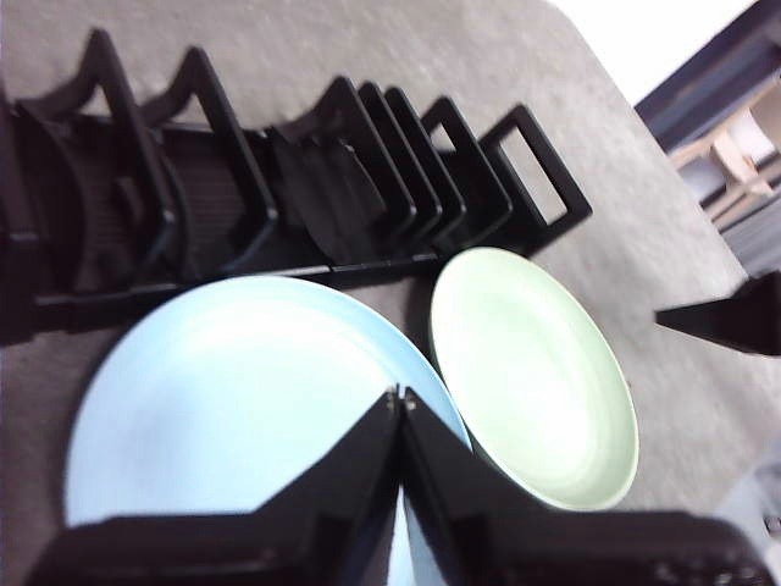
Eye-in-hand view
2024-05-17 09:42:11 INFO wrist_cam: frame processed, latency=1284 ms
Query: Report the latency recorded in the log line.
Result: The recorded latency is 1284 ms.
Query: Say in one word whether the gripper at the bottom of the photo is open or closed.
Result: Closed
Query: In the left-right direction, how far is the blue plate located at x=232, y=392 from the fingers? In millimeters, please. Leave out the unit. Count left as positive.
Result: 85
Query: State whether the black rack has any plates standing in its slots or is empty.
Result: The black rack is empty, with no plates standing in its slots.
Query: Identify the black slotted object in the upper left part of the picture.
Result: It is a black dish rack with upright dividers.
